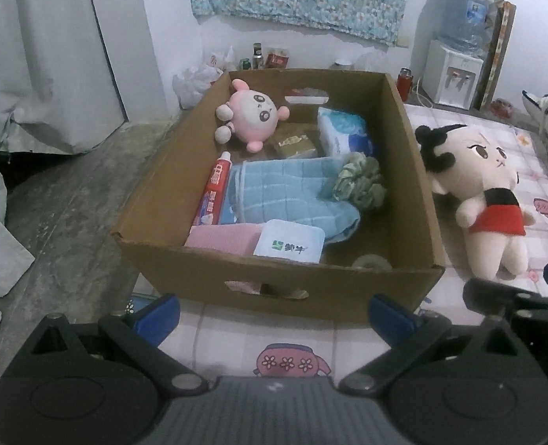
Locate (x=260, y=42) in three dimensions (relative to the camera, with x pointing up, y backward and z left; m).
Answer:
(1.113, -1.557, 0.083)

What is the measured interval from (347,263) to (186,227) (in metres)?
0.211

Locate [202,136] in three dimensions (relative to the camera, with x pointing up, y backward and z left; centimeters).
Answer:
(12.7, -40.8, 10.4)

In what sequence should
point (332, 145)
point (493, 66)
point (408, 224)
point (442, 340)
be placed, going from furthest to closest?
point (493, 66) → point (332, 145) → point (408, 224) → point (442, 340)

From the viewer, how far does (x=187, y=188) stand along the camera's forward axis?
1.236 ft

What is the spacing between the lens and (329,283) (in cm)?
22.6

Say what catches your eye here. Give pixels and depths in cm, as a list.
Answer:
- brown cardboard box (413, 149): 28.7 cm
- green scrunchie (360, 184): 35.9 cm
- toothpaste tube (215, 190): 41.1 cm
- blue quilted cloth (283, 196): 36.1 cm
- pink plush (250, 113): 45.2 cm
- white packet (289, 243): 29.0 cm

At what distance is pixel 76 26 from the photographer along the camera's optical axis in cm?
87.0

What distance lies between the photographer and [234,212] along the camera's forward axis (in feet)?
1.234

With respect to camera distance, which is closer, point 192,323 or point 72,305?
point 192,323

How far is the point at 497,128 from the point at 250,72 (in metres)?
0.562

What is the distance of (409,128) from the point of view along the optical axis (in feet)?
1.032

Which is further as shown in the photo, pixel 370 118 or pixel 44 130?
pixel 44 130

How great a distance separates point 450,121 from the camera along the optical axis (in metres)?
0.518

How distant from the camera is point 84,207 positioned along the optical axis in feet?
3.343

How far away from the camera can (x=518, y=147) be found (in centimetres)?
46.9

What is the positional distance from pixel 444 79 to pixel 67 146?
2.066 meters

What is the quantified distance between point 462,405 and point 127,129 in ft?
5.415
